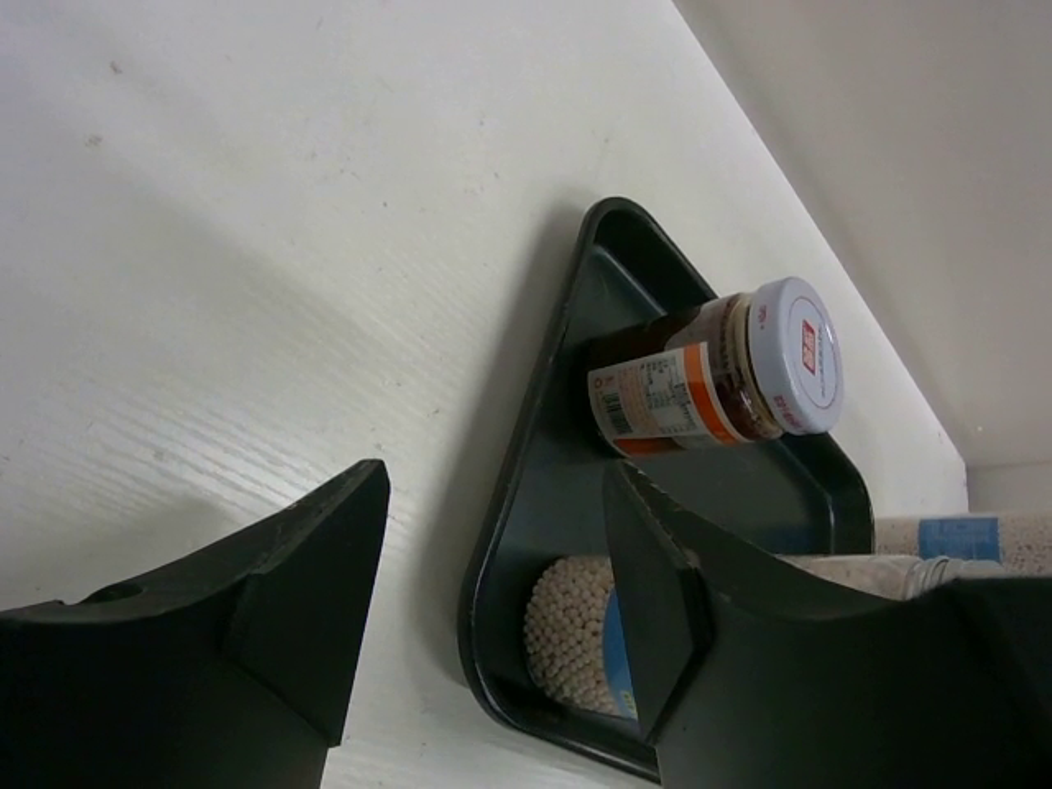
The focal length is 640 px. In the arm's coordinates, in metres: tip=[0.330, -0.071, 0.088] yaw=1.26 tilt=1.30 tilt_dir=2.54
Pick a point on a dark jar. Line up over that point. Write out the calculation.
Dark jar: at (740, 369)
Where the gripper would land: (329, 506)
Gap right in the picture ≈ 0.115 m
Gap up in the picture ≈ 0.053 m
Picture right, in the arm's axes = (cos(yaw), sin(yaw)) = (cos(1.26), sin(1.26)) = (0.306, 0.952)
Picture up, in the arm's axes = (-sin(yaw), cos(yaw)) = (-0.952, 0.306)
Move = gap right * picture right + gap up * picture up = 0.115 * (0.306, 0.952) + 0.053 * (-0.952, 0.306) = (-0.015, 0.126) m
Goal = tip + move = (0.330, -0.071) + (-0.015, 0.126) = (0.315, 0.055) m
Distance to move = sqrt((-0.015)^2 + 0.126^2) = 0.127 m
Already lined up (within 0.02 m)? 0.127 >= 0.02, so no
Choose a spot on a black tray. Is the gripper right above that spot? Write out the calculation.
Black tray: at (791, 493)
Where the gripper would land: (329, 506)
Gap right in the picture ≈ 0.338 m
Gap up in the picture ≈ 0.039 m
Picture right, in the arm's axes = (cos(yaw), sin(yaw)) = (cos(1.26), sin(1.26)) = (0.306, 0.952)
Picture up, in the arm's axes = (-sin(yaw), cos(yaw)) = (-0.952, 0.306)
Move = gap right * picture right + gap up * picture up = 0.338 * (0.306, 0.952) + 0.039 * (-0.952, 0.306) = (0.066, 0.334) m
Goal = tip + move = (0.330, -0.071) + (0.066, 0.334) = (0.396, 0.263) m
Distance to move = sqrt(0.066^2 + 0.334^2) = 0.340 m
Lined up (within 0.02 m)? 0.340 >= 0.02, so no
